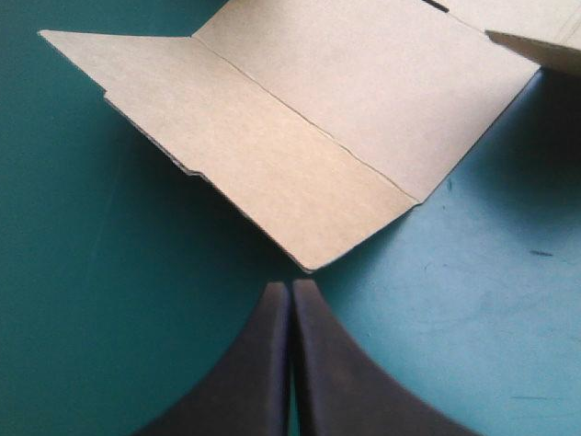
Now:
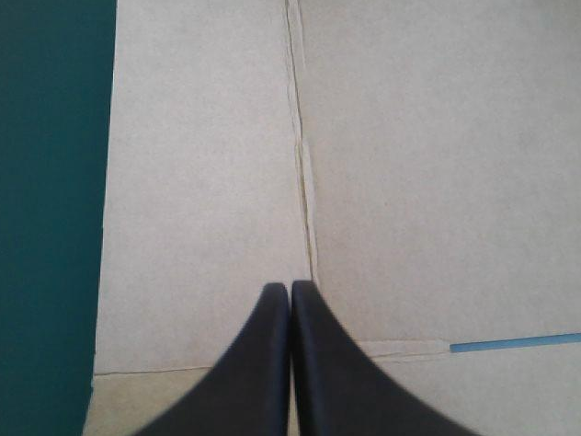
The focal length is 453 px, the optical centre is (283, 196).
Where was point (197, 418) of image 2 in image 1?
on the gripper
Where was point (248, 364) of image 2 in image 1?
on the gripper
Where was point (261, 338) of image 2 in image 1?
on the gripper
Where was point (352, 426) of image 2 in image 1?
on the gripper
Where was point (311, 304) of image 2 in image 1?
on the gripper
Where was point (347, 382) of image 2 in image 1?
on the gripper
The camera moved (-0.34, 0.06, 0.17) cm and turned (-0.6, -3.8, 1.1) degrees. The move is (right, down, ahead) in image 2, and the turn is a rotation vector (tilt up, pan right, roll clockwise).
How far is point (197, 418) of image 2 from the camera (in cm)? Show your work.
Match in image 1: it moves with the camera, so can't triangulate
Depth by eye ≈ 6.2 cm
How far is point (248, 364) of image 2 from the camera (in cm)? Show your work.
Match in image 1: it moves with the camera, so can't triangulate
Depth by eye ≈ 7.8 cm
